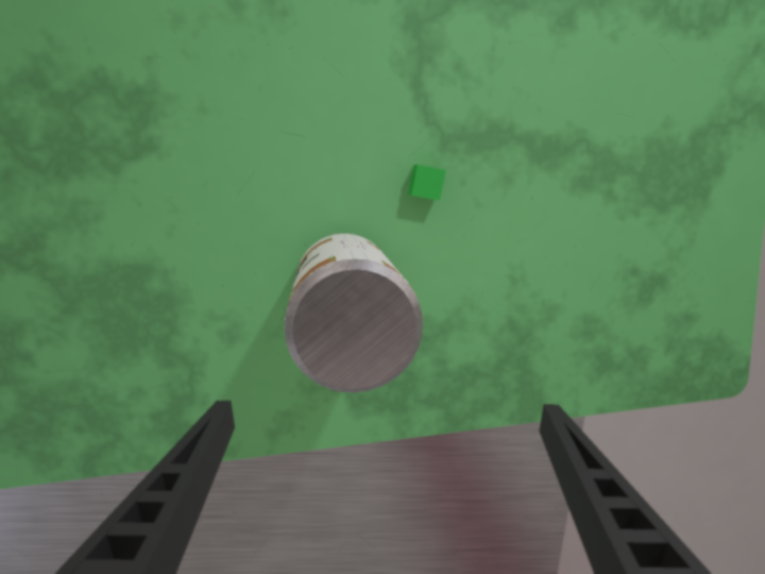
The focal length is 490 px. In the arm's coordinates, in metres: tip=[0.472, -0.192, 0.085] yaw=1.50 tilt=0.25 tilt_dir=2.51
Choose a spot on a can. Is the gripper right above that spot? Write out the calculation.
Can: pixel (351, 316)
Going straight down, the gripper lands at: (364, 337)
Offset right in the image: about -0.006 m
Offset up in the image: about 0.011 m
Image right, in the arm's axes = (cos(yaw), sin(yaw)) = (cos(1.50), sin(1.50)) = (0.071, 0.997)
Image up, in the arm's axes = (-sin(yaw), cos(yaw)) = (-0.997, 0.071)
Move = offset right * image right + offset up * image up = -0.006 * (0.071, 0.997) + 0.011 * (-0.997, 0.071) = (-0.011, -0.005) m
Goal = tip + move = (0.472, -0.192) + (-0.011, -0.005) = (0.461, -0.197) m
Distance to move = sqrt((-0.011)^2 + (-0.005)^2) = 0.012 m
Lined up (within 0.02 m)? 0.012 < 0.02, so yes
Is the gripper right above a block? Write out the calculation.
Block: pixel (426, 182)
Going straight down, the gripper lands at: (364, 337)
Offset right in the image: about 0.050 m
Offset up in the image: about 0.072 m
Image right, in the arm's axes = (cos(yaw), sin(yaw)) = (cos(1.50), sin(1.50)) = (0.071, 0.997)
Image up, in the arm's axes = (-sin(yaw), cos(yaw)) = (-0.997, 0.071)
Move = offset right * image right + offset up * image up = 0.050 * (0.071, 0.997) + 0.072 * (-0.997, 0.071) = (-0.068, 0.055) m
Goal = tip + move = (0.472, -0.192) + (-0.068, 0.055) = (0.404, -0.137) m
Distance to move = sqrt((-0.068)^2 + 0.055^2) = 0.087 m
Lined up (within 0.02 m)? 0.087 >= 0.02, so no
